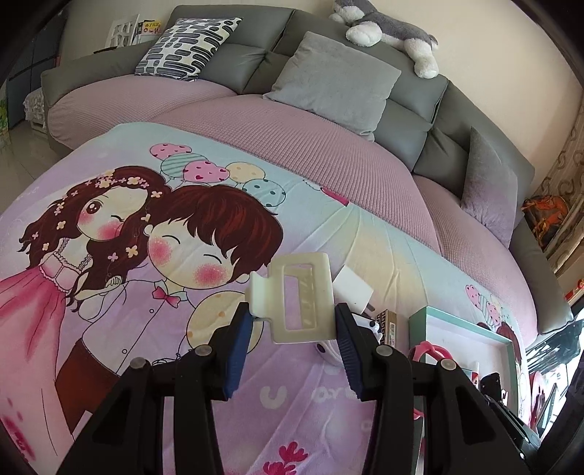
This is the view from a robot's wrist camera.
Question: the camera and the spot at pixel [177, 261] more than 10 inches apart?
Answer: no

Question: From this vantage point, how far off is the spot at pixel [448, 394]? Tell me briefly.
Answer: Close to 1.8 inches.

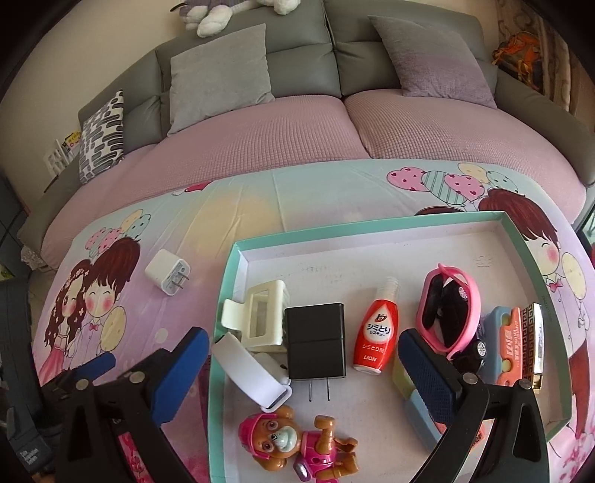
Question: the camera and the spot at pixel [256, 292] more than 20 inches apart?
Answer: no

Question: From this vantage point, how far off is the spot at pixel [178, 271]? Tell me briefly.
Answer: Close to 8.9 inches.

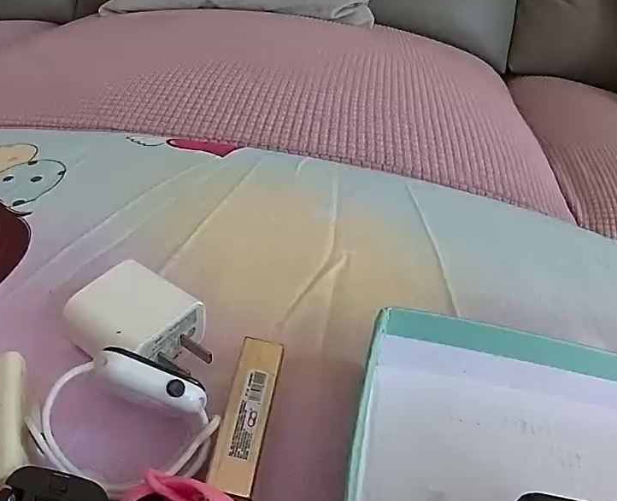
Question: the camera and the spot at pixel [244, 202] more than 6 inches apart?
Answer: yes

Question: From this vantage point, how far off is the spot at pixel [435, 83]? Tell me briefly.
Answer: Close to 22.2 inches.

